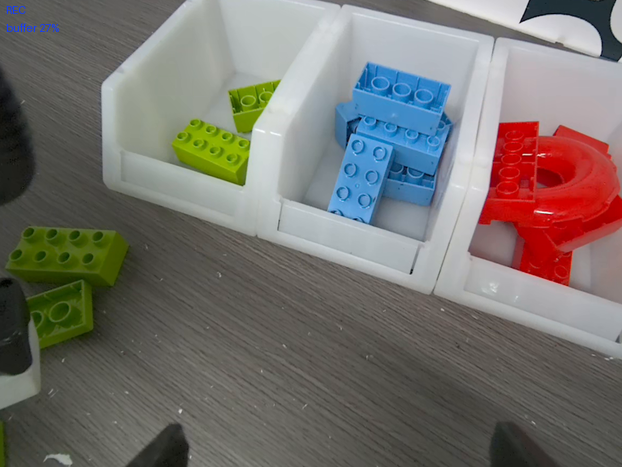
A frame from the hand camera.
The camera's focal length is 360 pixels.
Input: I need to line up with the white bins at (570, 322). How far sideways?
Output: 0.131 m to the right
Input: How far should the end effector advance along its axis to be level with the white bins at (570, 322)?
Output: ~0.099 m
